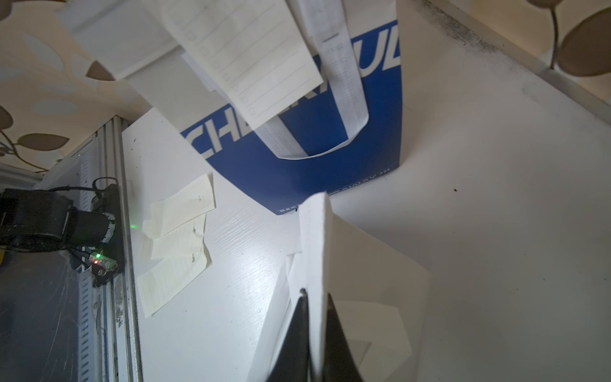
How far forward is the receipt at 244,49, measured from the fingertips along where the gripper points?
Answer: 0.109 metres
Suppose you drive the end effector forward by 0.11 metres. Would you still come up short of the navy bag at 313,142? (yes/no)
Answer: yes
The receipt at 244,49 left of the gripper? (yes/no)
Answer: yes
To center the navy bag at 313,142 on the gripper's axis, what sideways and vertical motion is required?
Answer: 0.002 metres right, 0.028 metres up
Give the vertical distance between the gripper's pointing direction and the receipt at 244,49 in the hand-mounted camera view.
Answer: 0.101 metres up
